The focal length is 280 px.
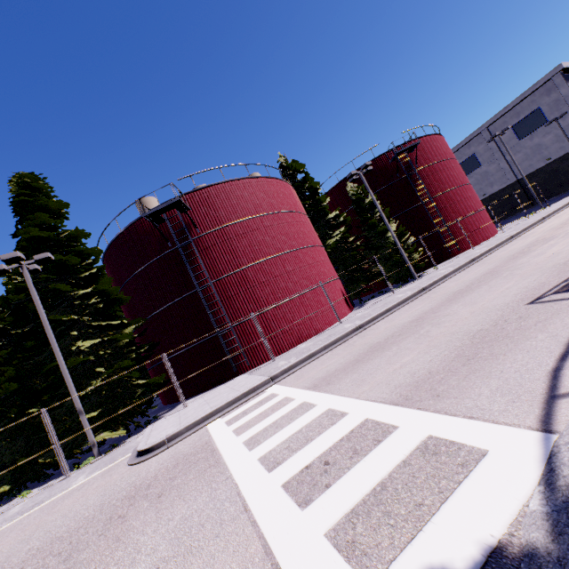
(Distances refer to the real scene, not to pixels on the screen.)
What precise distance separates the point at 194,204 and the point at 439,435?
1855cm

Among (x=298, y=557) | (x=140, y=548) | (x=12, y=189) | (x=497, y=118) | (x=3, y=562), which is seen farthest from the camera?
(x=497, y=118)

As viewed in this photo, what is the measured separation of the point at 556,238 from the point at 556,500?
15116 mm

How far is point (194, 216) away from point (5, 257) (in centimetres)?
944

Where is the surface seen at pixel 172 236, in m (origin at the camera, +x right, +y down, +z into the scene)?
(-7.36, -3.17, 18.61)

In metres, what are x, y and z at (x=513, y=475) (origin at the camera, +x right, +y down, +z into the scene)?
(2.20, 1.83, 2.73)

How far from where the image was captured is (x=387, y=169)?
28.3m

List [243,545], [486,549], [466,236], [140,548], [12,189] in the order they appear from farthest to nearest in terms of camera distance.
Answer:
[466,236]
[12,189]
[140,548]
[243,545]
[486,549]

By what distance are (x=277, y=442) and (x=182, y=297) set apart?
46.5 feet

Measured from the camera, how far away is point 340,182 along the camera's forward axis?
30.2 meters

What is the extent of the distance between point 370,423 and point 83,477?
40.1ft

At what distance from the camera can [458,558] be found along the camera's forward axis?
226 centimetres

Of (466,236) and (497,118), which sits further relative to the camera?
(497,118)

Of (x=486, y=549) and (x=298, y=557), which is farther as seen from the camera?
(x=298, y=557)

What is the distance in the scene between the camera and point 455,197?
92.5 ft

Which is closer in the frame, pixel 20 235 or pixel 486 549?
pixel 486 549

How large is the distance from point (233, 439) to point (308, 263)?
15130 millimetres

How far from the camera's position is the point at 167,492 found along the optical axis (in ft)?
20.2

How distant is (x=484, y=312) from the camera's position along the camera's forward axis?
7.75 meters

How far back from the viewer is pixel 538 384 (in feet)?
12.6

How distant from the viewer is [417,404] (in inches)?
189

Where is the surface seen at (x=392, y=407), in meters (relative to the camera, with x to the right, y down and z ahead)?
(1.93, 2.20, 5.09)

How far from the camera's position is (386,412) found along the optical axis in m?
5.01
